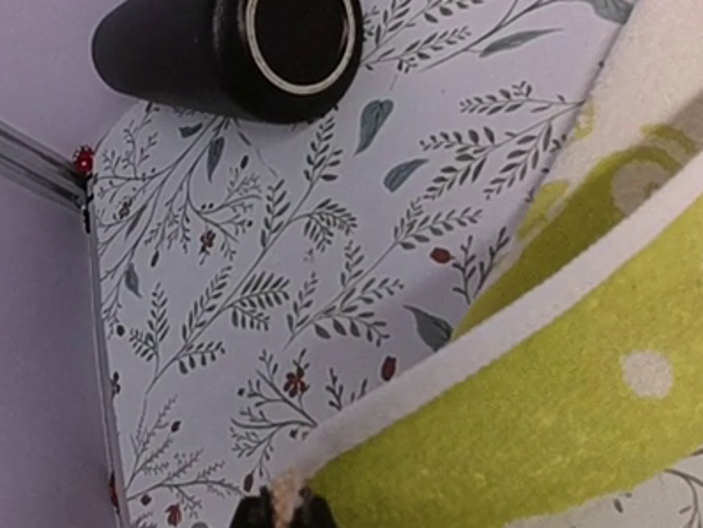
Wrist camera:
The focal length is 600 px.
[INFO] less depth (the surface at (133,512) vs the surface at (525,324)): surface at (525,324)
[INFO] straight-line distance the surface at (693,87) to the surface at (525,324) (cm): 13.7
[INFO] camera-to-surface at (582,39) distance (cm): 23.9
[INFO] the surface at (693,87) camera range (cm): 19.9
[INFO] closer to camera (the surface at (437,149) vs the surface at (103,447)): surface at (437,149)
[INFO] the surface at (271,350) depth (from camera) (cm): 28.0
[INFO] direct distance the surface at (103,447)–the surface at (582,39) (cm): 39.4
